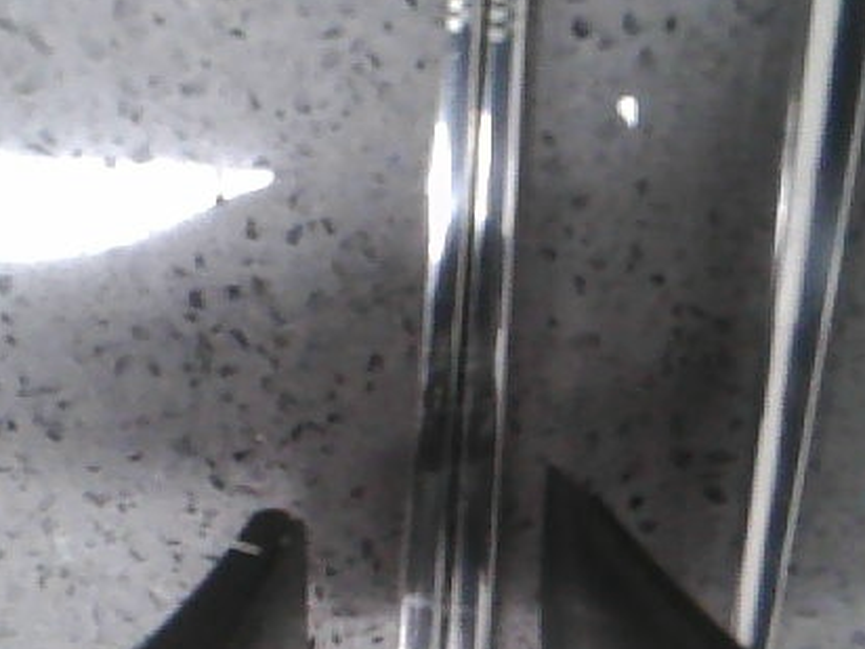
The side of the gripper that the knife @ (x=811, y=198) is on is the right.
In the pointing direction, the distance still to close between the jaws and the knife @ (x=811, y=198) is 2 cm.
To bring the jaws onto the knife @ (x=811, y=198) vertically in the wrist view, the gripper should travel 4 cm up.
